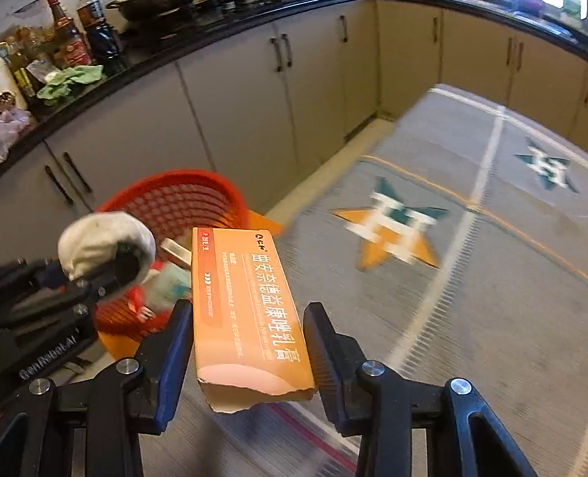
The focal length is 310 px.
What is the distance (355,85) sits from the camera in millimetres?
1354

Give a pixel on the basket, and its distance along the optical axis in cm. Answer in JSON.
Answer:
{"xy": [173, 204], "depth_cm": 35.7}

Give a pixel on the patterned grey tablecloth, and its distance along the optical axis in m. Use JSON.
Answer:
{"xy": [501, 284], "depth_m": 0.210}

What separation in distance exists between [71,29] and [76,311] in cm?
85.7

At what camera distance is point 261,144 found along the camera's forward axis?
1060 mm

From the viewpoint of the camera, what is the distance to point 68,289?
12.5 cm

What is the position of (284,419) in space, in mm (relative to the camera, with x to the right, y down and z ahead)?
(-2, 113, 166)

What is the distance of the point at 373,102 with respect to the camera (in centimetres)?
156.4

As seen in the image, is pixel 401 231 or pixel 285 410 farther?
pixel 401 231

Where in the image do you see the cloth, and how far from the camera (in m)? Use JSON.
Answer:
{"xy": [104, 244], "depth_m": 0.152}

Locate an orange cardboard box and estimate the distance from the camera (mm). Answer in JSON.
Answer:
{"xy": [248, 308], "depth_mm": 116}

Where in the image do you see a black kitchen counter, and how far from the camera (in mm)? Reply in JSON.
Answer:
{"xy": [203, 35], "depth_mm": 666}

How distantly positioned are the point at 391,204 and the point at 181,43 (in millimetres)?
698

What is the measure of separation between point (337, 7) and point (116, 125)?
39.73 inches

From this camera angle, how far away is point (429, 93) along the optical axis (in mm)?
413

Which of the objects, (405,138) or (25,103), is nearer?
(405,138)

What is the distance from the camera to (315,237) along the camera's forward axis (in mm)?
255

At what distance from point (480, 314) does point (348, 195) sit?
0.161 metres

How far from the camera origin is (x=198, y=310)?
110 millimetres

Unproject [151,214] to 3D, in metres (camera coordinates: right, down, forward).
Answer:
(-0.180, -0.031, 0.356)

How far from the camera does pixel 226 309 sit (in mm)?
113

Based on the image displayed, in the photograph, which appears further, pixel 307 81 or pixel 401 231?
pixel 307 81
